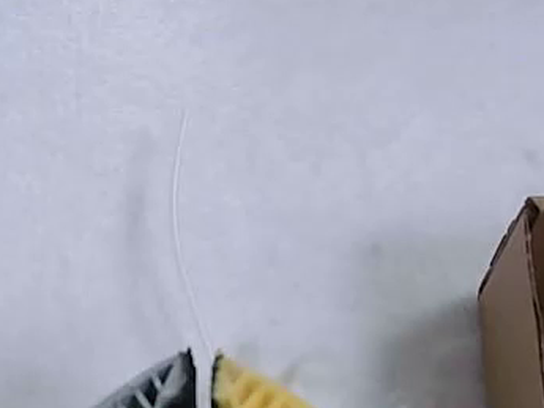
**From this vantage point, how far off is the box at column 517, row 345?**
Around 0.177 m.

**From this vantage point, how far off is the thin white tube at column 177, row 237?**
Around 0.218 m.

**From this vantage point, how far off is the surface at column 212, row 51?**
Around 0.260 m.

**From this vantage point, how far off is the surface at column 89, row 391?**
Around 0.190 m.

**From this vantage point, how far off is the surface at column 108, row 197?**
Around 0.225 m.

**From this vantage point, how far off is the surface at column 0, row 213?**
Around 0.220 m.

